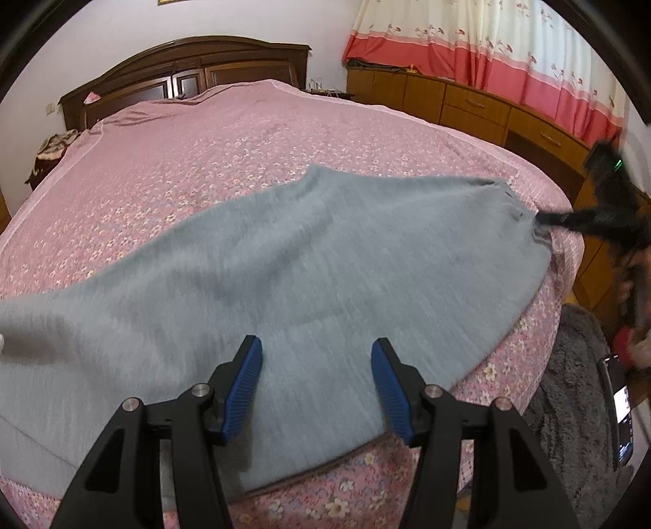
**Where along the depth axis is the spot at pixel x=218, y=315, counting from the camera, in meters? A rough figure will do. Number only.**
0.12

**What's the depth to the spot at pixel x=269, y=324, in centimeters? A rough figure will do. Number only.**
12

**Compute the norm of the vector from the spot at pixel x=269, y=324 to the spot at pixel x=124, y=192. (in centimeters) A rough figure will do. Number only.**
28

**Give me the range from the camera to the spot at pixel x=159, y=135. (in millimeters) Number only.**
483

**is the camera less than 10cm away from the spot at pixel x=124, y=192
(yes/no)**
no

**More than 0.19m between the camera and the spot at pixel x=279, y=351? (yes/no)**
no

